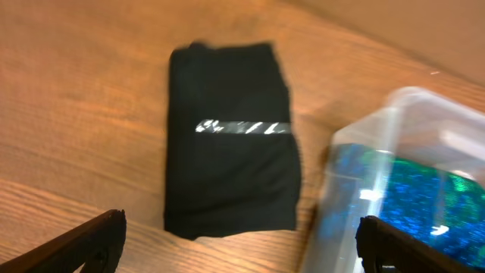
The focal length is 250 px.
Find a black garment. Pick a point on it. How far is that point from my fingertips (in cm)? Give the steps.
Where the fingertips would meet: pixel (241, 224), depth ≈ 9.5 cm
Black garment: pixel (235, 173), depth ≈ 30.4 cm
Forward = object depth - fingertip depth = 30.4 - 9.5 = 20.9 cm
Right of the fingertips ≈ -1.0 cm
Down from the fingertips ≈ 1.0 cm
Total distance = √(forward² + right² + down²) = √(20.9² + (-1.0)² + 1.0²) = 20.9 cm
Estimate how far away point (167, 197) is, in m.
0.31
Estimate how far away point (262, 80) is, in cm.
31.4
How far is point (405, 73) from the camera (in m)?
0.40
